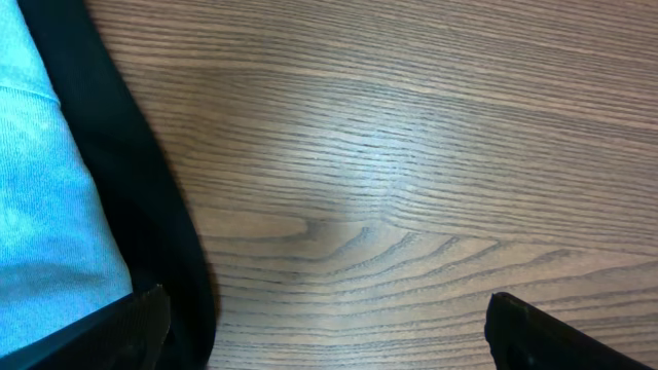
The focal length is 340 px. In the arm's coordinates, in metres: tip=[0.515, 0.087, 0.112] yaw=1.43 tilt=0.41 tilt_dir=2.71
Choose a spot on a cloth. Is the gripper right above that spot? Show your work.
Cloth: at (65, 276)
Where the gripper would land: (305, 228)
Error right in the picture ≈ -0.118 m
Error up in the picture ≈ -0.016 m
Picture right, in the arm's axes = (cos(yaw), sin(yaw)) = (cos(1.43), sin(1.43)) = (0.140, 0.990)
Picture up, in the arm's axes = (-sin(yaw), cos(yaw)) = (-0.990, 0.140)
Move = error right × picture right + error up × picture up = -0.118 × (0.140, 0.990) + (-0.016) × (-0.990, 0.140) = (-0.001, -0.119) m
New position = tip + move = (0.515, 0.087) + (-0.001, -0.119) = (0.514, -0.032) m
Length of the move = √((-0.001)² + (-0.119)²) = 0.119 m
Lined up (within 0.02 m)? 0.119 ≥ 0.02, so no
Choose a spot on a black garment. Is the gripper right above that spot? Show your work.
Black garment: at (149, 221)
Where the gripper would land: (305, 228)
Error right in the picture ≈ -0.088 m
Error up in the picture ≈ 0.007 m
Picture right, in the arm's axes = (cos(yaw), sin(yaw)) = (cos(1.43), sin(1.43)) = (0.140, 0.990)
Picture up, in the arm's axes = (-sin(yaw), cos(yaw)) = (-0.990, 0.140)
Move = error right × picture right + error up × picture up = -0.088 × (0.140, 0.990) + 0.007 × (-0.990, 0.140) = (-0.019, -0.086) m
New position = tip + move = (0.515, 0.087) + (-0.019, -0.086) = (0.496, 0.001) m
Length of the move = √((-0.019)² + (-0.086)²) = 0.088 m
Lined up (within 0.02 m)? 0.088 ≥ 0.02, so no
